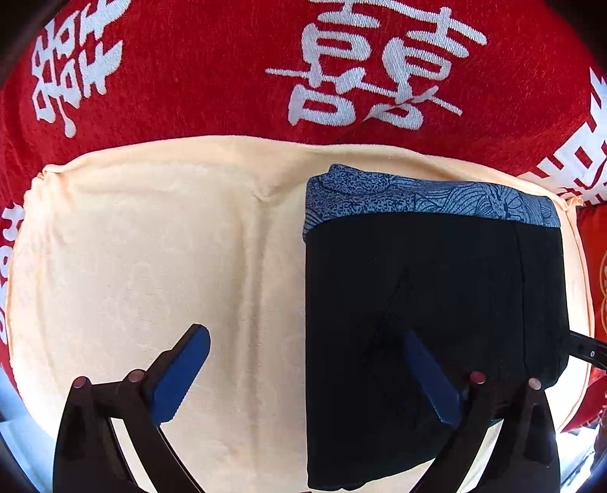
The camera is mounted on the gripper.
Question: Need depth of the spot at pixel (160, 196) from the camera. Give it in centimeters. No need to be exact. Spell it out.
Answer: Twenty centimetres.

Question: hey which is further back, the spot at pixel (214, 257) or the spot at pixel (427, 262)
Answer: The spot at pixel (214, 257).

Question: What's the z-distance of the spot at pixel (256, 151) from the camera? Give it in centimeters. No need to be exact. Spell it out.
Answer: Twenty-one centimetres.

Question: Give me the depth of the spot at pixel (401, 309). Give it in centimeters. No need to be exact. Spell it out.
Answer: Twelve centimetres.

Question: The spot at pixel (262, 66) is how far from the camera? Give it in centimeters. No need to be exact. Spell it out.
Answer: Fourteen centimetres.

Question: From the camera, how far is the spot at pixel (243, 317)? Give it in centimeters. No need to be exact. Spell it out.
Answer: Nineteen centimetres.

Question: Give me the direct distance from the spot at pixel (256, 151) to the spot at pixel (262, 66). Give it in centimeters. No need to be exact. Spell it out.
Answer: Nine centimetres.

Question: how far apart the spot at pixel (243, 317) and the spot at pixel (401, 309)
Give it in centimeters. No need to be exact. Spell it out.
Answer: Thirteen centimetres.

